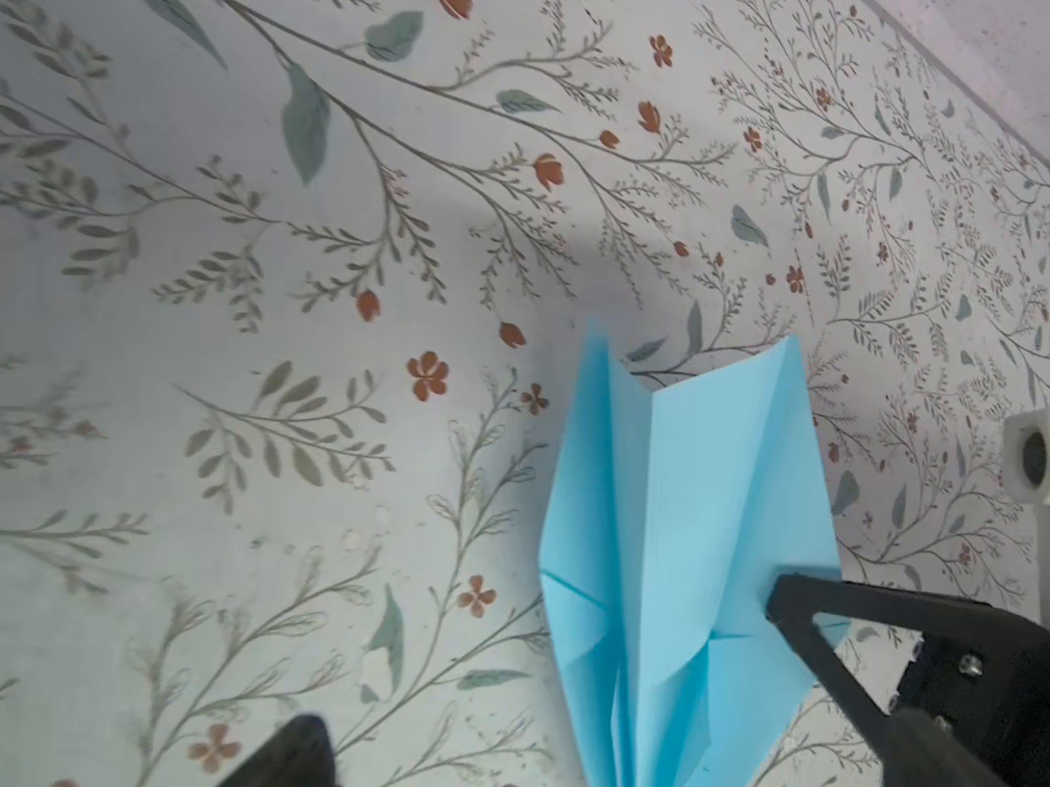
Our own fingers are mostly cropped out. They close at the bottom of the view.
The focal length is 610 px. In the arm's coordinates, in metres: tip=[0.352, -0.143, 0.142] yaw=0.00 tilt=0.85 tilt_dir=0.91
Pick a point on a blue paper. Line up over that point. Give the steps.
Blue paper: at (687, 491)
Going straight down, the gripper lands at: (364, 622)
Offset right in the image ≈ 0.079 m
Offset up in the image ≈ 0.040 m
Image right, in the arm's axes = (cos(yaw), sin(yaw)) = (cos(0.00), sin(0.00)) = (1.000, 0.000)
Image up, in the arm's axes = (-sin(yaw), cos(yaw)) = (0.000, 1.000)
Move = offset right · image right + offset up · image up = 0.079 · (1.000, 0.000) + 0.040 · (0.000, 1.000) = (0.079, 0.040) m
Target = tip + move = (0.352, -0.143) + (0.079, 0.040) = (0.431, -0.103) m
Length of the move = √(0.079² + 0.040²) = 0.089 m
Already lined up (within 0.02 m)? 0.089 ≥ 0.02, so no
